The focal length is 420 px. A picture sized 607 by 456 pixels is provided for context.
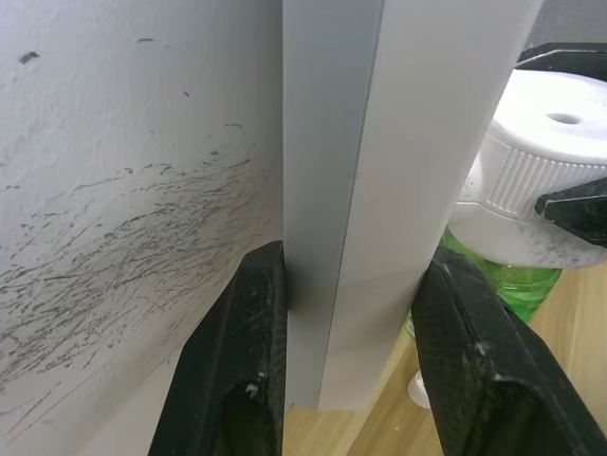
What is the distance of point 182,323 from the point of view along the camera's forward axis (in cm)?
13.1

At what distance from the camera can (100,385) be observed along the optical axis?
115 millimetres

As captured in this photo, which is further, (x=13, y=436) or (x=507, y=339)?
(x=13, y=436)

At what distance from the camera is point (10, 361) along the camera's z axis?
0.290ft

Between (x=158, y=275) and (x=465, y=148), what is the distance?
0.084 metres

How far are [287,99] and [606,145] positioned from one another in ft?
0.281

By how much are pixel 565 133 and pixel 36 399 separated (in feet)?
0.480

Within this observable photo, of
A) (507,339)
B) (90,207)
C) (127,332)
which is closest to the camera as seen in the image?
(507,339)

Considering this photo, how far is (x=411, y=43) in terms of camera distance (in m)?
0.052

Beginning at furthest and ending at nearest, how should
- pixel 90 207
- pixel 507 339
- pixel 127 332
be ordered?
pixel 127 332, pixel 90 207, pixel 507 339

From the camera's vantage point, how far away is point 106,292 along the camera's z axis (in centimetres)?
10.0

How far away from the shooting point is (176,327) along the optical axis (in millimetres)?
129

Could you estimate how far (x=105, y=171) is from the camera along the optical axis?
0.268 feet

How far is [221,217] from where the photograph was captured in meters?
0.118

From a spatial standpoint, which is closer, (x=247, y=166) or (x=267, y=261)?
(x=267, y=261)

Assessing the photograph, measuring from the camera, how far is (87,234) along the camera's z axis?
87 mm

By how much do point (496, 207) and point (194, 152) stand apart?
3.15 inches

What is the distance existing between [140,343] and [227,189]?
0.051 m

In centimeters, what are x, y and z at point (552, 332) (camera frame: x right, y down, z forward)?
(27.3, 11.5, 44.4)

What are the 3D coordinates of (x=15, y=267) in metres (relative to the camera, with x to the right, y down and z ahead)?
(-0.054, 0.007, 0.078)

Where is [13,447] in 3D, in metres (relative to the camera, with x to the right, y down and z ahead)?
(-0.070, 0.052, 0.101)

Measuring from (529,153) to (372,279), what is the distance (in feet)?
0.179

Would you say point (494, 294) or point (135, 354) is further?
point (135, 354)
